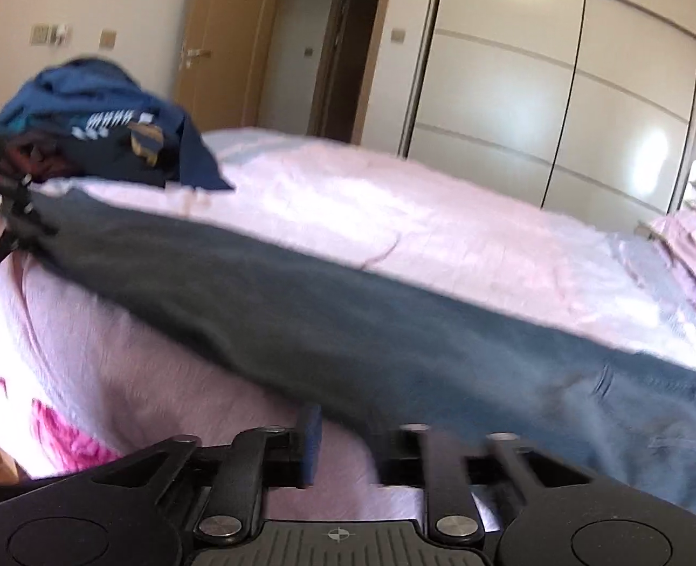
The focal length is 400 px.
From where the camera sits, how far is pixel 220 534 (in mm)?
52

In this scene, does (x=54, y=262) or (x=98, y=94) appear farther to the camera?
(x=98, y=94)

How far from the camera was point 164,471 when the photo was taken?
66mm

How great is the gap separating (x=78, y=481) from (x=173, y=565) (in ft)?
0.103

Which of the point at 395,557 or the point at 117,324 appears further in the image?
the point at 117,324

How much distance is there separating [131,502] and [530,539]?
67mm

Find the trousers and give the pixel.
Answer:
[339, 318]

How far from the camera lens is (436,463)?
7.6 centimetres

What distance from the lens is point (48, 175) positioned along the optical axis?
1.704ft

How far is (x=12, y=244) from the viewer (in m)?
0.316

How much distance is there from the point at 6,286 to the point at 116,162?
37.7 centimetres

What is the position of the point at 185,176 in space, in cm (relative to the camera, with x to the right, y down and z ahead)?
(-30.9, -20.8, 70.8)

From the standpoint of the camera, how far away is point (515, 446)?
0.081 meters

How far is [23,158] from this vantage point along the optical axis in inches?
19.12

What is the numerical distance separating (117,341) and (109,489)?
255mm

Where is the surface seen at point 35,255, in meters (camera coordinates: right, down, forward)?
(-0.320, -0.036, 0.320)

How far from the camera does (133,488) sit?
0.191 ft

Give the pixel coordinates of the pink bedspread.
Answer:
(392, 220)
